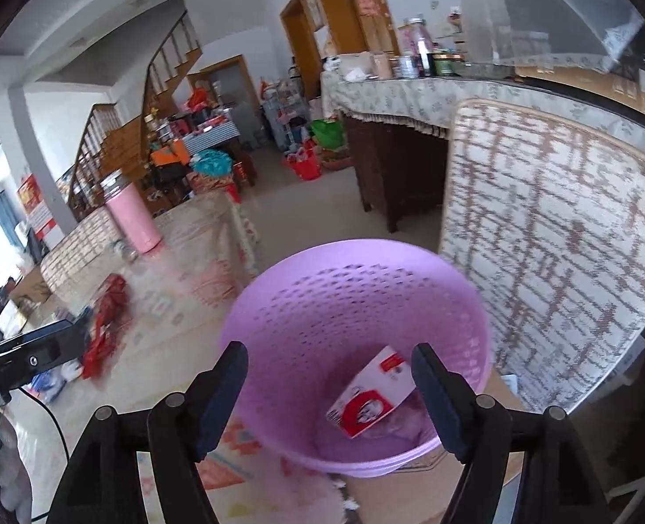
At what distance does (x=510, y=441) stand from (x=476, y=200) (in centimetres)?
42.4

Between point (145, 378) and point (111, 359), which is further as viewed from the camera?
point (111, 359)

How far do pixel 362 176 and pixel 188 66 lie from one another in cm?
430.6

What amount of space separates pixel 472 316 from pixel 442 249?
0.345 m

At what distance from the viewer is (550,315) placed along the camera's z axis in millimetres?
286

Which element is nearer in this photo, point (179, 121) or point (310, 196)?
point (310, 196)

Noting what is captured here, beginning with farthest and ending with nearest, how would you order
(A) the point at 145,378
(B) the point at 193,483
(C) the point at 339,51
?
(C) the point at 339,51 → (A) the point at 145,378 → (B) the point at 193,483

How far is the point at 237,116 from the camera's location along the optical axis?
4302 millimetres

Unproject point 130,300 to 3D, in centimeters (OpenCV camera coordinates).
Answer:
(-31.9, 6.0, 36.3)

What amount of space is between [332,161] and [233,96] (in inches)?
121.57

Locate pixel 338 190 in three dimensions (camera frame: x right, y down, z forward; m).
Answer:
(0.133, -0.613, 2.242)

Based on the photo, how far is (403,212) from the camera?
61.25 inches

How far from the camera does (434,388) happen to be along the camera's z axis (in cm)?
8.0

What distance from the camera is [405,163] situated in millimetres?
1364

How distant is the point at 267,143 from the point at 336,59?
3.475 metres

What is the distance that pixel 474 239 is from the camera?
0.414 m

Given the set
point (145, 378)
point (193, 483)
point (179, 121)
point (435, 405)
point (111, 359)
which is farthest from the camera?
point (179, 121)

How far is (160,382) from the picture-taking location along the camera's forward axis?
0.221m

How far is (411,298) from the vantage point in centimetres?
27.6

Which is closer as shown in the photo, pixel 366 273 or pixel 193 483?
pixel 193 483

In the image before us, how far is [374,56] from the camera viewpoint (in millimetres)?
923

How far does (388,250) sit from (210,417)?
230 millimetres

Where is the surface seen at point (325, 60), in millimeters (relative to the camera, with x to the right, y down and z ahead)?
(10, -1191, 1275)
